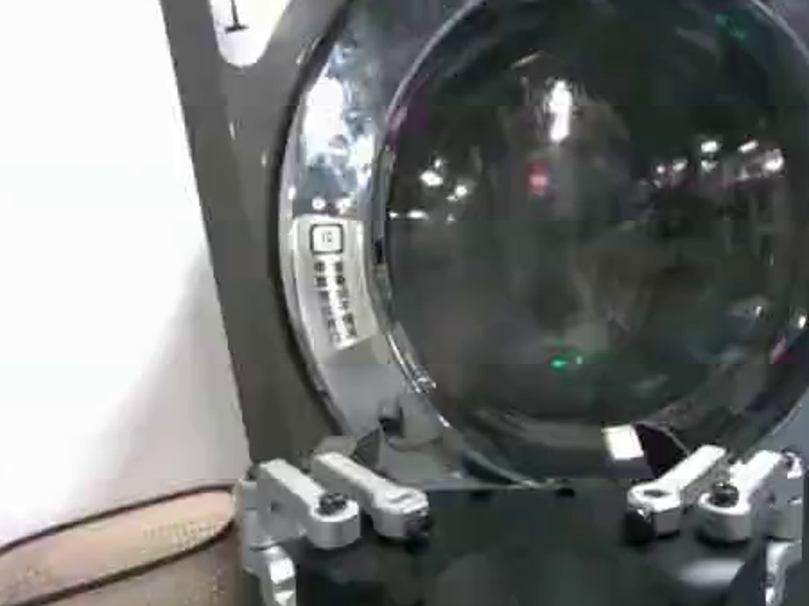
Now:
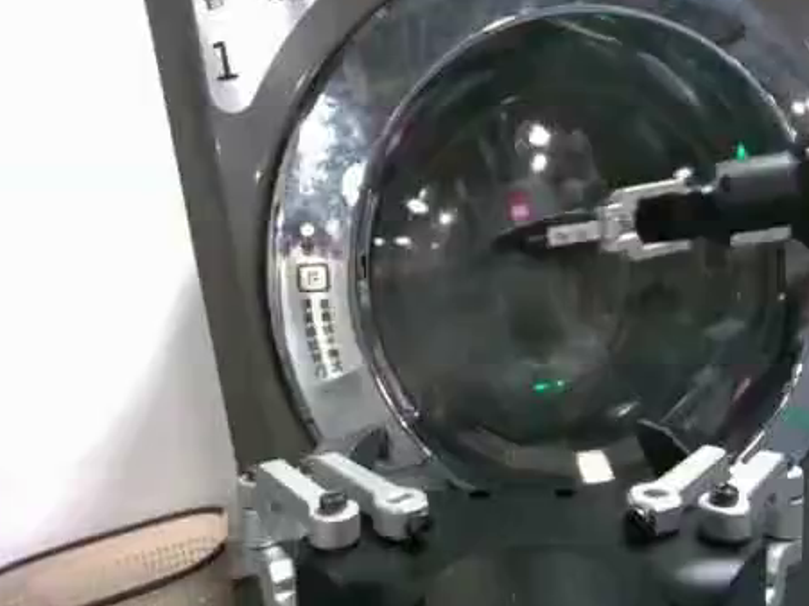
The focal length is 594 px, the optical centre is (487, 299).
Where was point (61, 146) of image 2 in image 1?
[73, 117]
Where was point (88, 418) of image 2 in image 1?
[101, 392]
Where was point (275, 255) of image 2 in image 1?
[286, 225]
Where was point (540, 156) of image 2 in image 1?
[561, 124]
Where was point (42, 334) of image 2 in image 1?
[55, 307]
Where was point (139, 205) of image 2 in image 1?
[150, 178]
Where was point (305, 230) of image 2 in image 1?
[317, 193]
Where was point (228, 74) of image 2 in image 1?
[237, 25]
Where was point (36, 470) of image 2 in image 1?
[51, 443]
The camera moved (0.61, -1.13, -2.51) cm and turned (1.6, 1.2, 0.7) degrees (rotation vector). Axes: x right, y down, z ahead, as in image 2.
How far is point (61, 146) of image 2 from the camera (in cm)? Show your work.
Match in image 1: (73, 117)
Lens distortion: small
With the camera's turn undone = (73, 117) rotated by (-1.6, -1.2, -0.7) degrees = (56, 138)
Shift in y = 138 − 146 = -8 px, too small to triangulate
Depth ≈ 116.8 cm
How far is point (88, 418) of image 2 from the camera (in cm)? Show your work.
Match in image 1: (101, 392)
Lens distortion: small
With the camera's turn undone = (101, 392) rotated by (-1.6, -1.2, -0.7) degrees = (82, 415)
Shift in x = 82 − 88 = -6 px, too small to triangulate
Depth ≈ 120.1 cm
